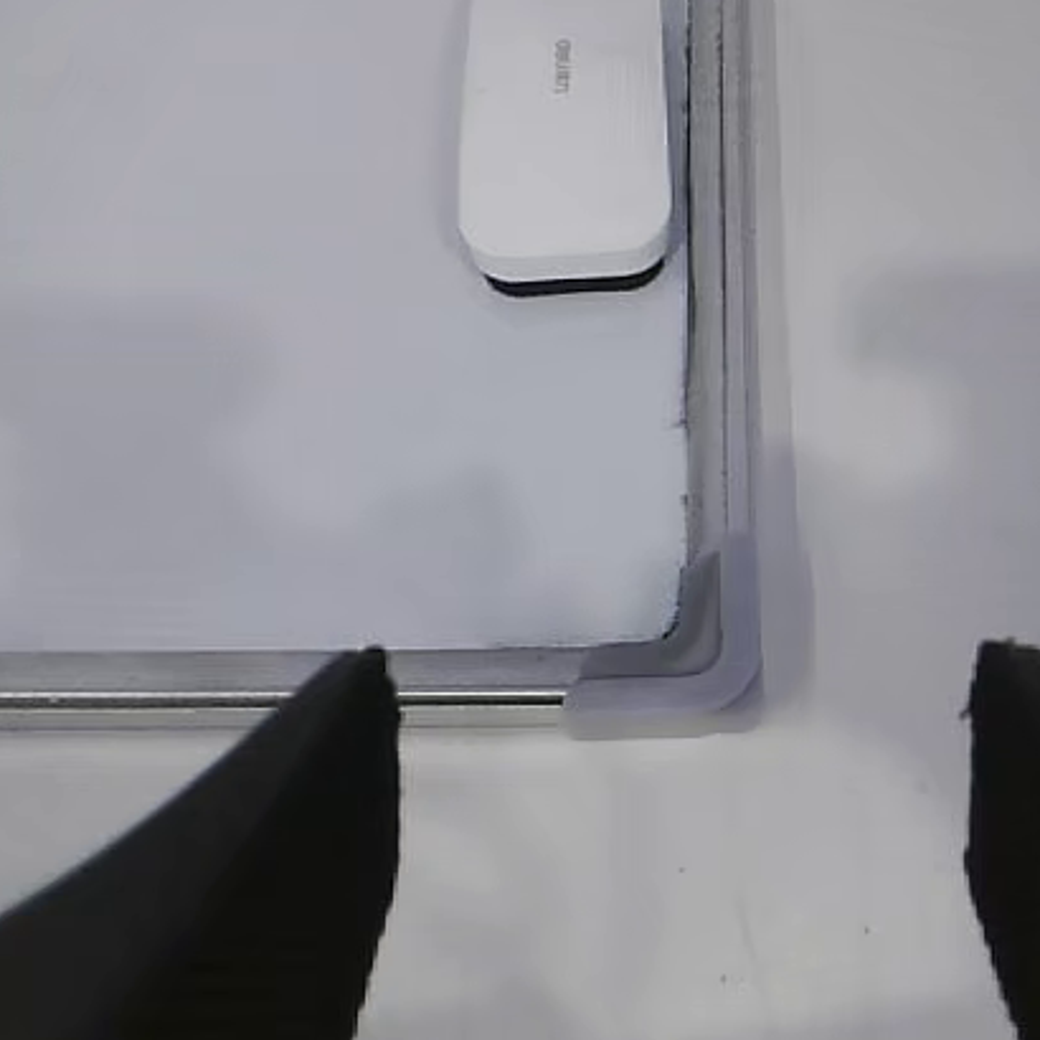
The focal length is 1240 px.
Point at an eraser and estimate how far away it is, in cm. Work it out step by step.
Pixel: (569, 128)
Opposite edges: (460, 128), (668, 118)
Size in the image = √((668 - 460)² + (128 - 118)²) = 208 px
Physical size ≈ 6.1 cm
Distance = focal length · physical size / size in the image = 1240 · 6.1 / 208 = 36.4 cm
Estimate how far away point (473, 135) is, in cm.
36.5
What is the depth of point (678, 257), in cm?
36.0
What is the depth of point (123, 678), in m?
0.30
